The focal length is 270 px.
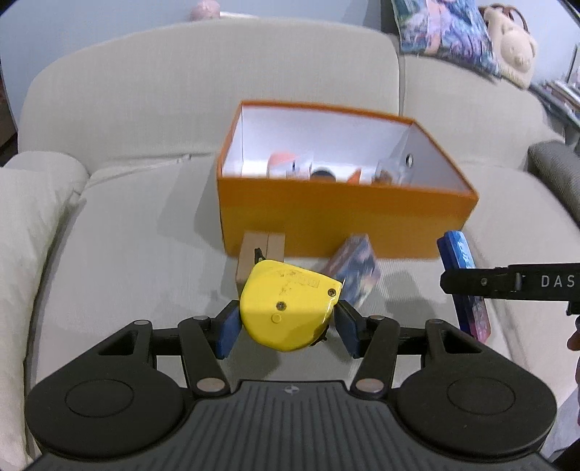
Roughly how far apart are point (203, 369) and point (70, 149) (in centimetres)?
67.2

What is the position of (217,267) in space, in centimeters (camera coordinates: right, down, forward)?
(-8.7, 3.0, 30.9)

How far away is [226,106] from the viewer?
0.48m

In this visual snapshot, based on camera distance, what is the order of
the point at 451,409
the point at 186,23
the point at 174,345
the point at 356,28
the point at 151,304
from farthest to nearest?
the point at 356,28, the point at 186,23, the point at 151,304, the point at 174,345, the point at 451,409

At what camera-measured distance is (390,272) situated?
32.0 cm

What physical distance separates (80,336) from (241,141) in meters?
0.36

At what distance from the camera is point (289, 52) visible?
1.460 ft

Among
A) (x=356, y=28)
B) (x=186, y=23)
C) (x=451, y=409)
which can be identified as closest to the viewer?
(x=451, y=409)

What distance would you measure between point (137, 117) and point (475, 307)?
2.032 ft

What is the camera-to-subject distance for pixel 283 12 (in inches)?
20.15

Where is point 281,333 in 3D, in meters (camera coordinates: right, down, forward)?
(-0.005, 0.046, 0.130)

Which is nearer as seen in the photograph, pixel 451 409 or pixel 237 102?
pixel 451 409

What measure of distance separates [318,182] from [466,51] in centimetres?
63.3

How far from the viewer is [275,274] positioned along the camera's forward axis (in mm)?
142

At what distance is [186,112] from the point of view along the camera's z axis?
0.47 metres

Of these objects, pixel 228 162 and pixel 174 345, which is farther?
pixel 228 162

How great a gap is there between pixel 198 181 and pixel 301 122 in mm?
195

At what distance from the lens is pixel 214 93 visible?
1.506ft

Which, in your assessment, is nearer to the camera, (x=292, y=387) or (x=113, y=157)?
(x=292, y=387)

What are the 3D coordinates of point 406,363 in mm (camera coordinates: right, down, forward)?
(123, 130, 246)

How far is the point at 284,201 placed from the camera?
0.25 metres

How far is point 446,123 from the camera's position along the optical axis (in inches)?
21.90

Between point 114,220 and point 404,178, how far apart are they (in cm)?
47.3
